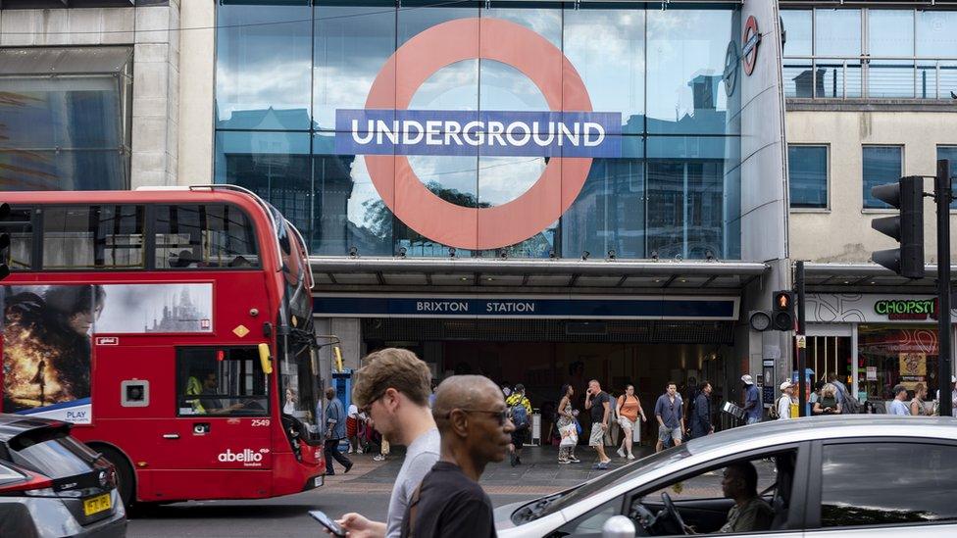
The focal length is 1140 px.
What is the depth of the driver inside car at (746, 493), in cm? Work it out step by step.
Edges: (746, 461), (746, 532)
Actual span ~ 34.0 cm
Span in pixels = 532 - 461 = 71 px
Distance from the camera = focal length * actual span / span in pixels = 1140 * 34.0 / 71 = 545.9 cm
